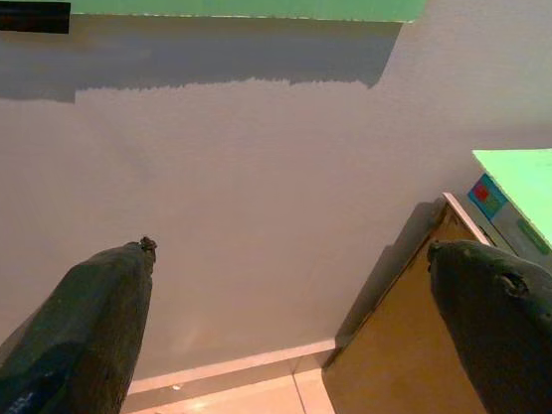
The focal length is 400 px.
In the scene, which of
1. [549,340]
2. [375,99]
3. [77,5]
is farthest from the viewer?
[375,99]

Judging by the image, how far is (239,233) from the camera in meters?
0.445

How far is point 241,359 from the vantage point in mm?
755

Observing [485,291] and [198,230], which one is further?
[198,230]

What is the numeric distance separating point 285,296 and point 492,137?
1.125 feet

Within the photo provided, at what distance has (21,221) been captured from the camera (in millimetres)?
337

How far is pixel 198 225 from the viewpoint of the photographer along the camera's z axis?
41.3 cm

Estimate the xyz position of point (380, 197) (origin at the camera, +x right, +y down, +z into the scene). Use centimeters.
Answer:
(12.3, -1.2, 47.3)

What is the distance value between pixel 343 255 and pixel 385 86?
26.4 cm

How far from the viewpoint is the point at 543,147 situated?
0.490 meters

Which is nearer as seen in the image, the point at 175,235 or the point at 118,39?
the point at 118,39

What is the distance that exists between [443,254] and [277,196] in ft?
1.067

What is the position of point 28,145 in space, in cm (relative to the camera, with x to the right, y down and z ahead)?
(-18.1, -4.5, 28.7)

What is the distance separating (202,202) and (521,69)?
0.327 m

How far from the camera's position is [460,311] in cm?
9.0

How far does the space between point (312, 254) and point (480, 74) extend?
0.907 feet

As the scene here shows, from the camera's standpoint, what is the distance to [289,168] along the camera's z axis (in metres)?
0.392

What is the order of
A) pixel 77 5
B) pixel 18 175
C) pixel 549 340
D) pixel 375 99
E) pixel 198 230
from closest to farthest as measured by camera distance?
pixel 549 340, pixel 77 5, pixel 18 175, pixel 375 99, pixel 198 230

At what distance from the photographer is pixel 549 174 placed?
0.416 meters

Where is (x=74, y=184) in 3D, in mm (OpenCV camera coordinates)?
(-166, -19, 325)

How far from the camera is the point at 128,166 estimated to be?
0.329m

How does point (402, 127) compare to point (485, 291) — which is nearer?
point (485, 291)

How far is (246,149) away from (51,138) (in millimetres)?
154
